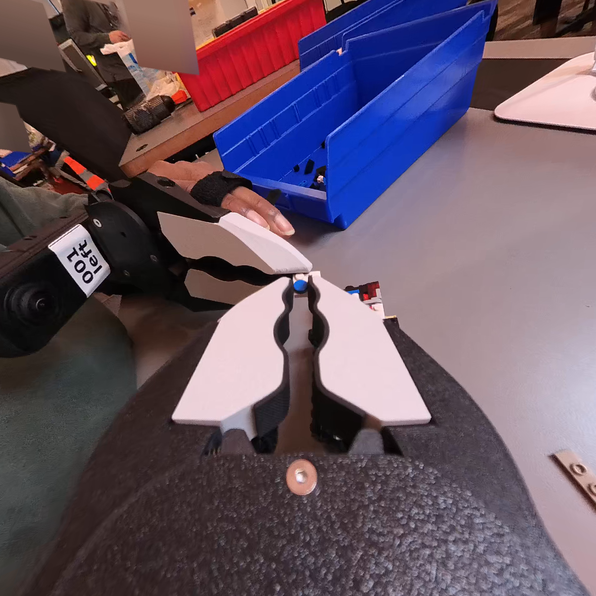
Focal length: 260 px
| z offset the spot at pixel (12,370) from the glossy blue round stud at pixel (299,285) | 39mm |
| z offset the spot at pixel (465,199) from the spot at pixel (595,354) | 107mm |
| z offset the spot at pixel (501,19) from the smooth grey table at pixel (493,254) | 2158mm |
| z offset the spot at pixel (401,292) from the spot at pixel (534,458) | 86mm |
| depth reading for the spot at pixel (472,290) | 193mm |
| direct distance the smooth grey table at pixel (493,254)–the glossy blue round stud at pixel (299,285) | 172mm |
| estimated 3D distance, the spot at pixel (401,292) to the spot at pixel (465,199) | 127mm |
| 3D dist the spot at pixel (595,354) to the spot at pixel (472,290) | 72mm |
